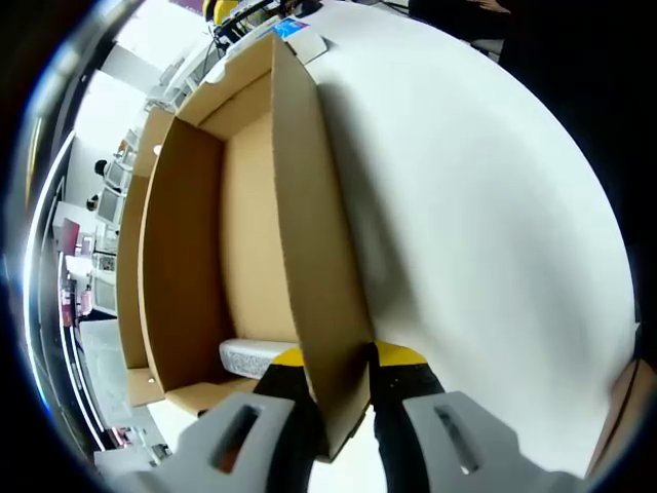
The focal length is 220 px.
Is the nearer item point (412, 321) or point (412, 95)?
point (412, 321)

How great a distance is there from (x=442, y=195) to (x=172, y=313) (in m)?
0.233

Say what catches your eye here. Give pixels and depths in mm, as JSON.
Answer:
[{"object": "open shoe box", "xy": [206, 236], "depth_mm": 198}]

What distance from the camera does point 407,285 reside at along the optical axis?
136 millimetres

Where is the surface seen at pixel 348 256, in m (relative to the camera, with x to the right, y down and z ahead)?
(0.005, 0.005, 0.133)

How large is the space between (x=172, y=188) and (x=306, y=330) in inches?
7.95

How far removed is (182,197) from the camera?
0.173 metres

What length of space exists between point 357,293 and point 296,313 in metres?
0.071

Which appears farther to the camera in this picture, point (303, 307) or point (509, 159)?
point (509, 159)

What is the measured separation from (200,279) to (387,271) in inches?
6.78

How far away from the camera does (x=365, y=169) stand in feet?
0.519

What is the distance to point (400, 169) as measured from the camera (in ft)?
0.485

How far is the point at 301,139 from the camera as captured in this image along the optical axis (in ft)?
0.355

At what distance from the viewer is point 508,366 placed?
0.323ft

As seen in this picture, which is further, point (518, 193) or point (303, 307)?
point (518, 193)

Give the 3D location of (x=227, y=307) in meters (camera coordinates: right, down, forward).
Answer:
(-0.114, 0.059, 0.190)

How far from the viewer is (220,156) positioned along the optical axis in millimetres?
232

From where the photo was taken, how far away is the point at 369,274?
14.6 centimetres
